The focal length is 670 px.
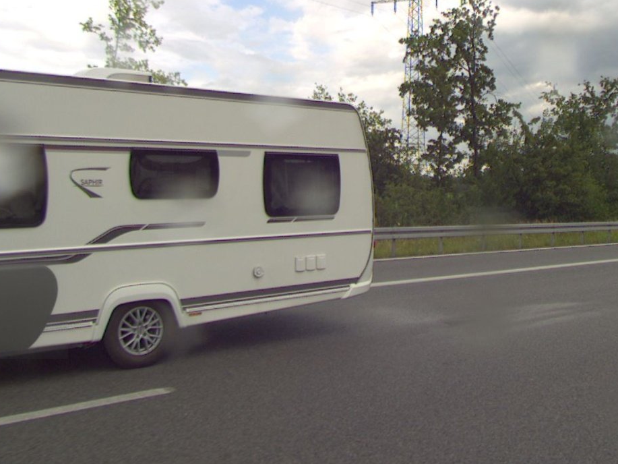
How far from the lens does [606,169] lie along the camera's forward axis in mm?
37393

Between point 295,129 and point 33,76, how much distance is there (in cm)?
263

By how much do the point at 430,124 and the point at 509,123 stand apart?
4.30m

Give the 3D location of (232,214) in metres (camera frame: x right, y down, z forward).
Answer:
(-0.75, -0.18, 6.66)

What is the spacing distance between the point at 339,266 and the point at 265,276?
98 cm

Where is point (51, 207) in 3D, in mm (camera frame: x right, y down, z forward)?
(-2118, -201, 5659)

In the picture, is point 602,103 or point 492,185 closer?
point 492,185

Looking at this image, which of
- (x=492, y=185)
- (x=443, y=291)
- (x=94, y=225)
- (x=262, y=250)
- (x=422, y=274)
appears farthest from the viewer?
(x=492, y=185)

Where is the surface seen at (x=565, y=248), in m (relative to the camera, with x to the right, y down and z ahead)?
(7.85, 0.50, 20.11)

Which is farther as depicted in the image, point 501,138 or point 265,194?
point 501,138

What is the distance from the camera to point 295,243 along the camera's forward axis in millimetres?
7096

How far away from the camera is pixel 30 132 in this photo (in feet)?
18.1

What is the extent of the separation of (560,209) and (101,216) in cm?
2909

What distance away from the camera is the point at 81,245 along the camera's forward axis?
581 centimetres

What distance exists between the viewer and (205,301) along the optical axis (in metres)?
6.50

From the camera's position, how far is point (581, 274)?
13.4 m

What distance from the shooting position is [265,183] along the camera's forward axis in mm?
6873

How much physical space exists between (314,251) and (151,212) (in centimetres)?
189

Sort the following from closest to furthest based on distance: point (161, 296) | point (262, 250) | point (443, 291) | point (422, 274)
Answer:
point (161, 296) < point (262, 250) < point (443, 291) < point (422, 274)

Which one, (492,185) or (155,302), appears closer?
(155,302)

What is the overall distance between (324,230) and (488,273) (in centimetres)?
710

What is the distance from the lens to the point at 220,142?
649 centimetres

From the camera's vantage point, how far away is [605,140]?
43039 millimetres
